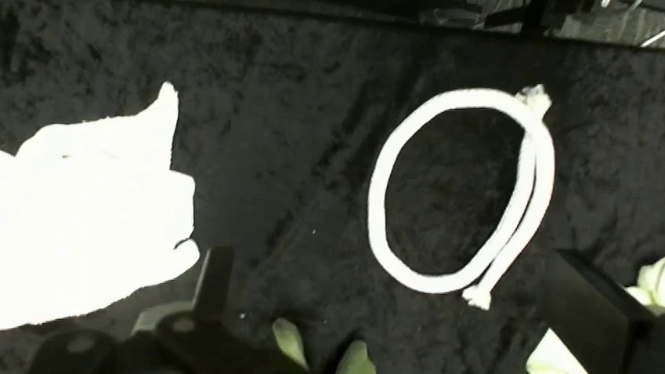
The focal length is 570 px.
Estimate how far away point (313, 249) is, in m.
0.502
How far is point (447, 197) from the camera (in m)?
0.496
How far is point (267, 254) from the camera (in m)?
0.502
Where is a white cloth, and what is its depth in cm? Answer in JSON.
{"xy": [67, 223], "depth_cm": 47.9}
